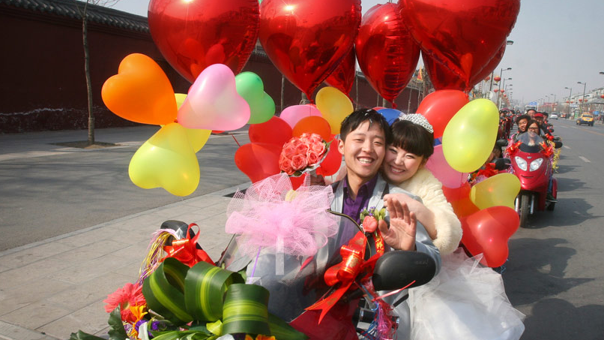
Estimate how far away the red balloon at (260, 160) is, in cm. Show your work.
Endpoints: (234, 162), (278, 162)
Physical span ≈ 25.1 cm
Span in the image = 278 - 234 = 44 px
Focal length ≈ 470 px
Distance = focal length × physical span / span in the image = 470 × 25.1 / 44 = 268.1 cm
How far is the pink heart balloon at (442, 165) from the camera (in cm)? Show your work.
Endpoints: (434, 146), (466, 181)
Physical span ≈ 29.8 cm
Span in the image = √((466 - 434)² + (181 - 146)²) = 47 px
Distance = focal length × physical span / span in the image = 470 × 29.8 / 47 = 298.0 cm
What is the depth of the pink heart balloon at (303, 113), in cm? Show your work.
Endpoints: (282, 119), (315, 105)
Physical span ≈ 23.8 cm
Span in the image = √((315 - 282)² + (119 - 105)²) = 36 px
Distance = focal length × physical span / span in the image = 470 × 23.8 / 36 = 310.7 cm
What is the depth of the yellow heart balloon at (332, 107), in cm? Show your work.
Endpoints: (316, 94), (339, 133)
Physical span ≈ 31.1 cm
Span in the image = √((339 - 316)² + (133 - 94)²) = 45 px
Distance = focal length × physical span / span in the image = 470 × 31.1 / 45 = 324.8 cm
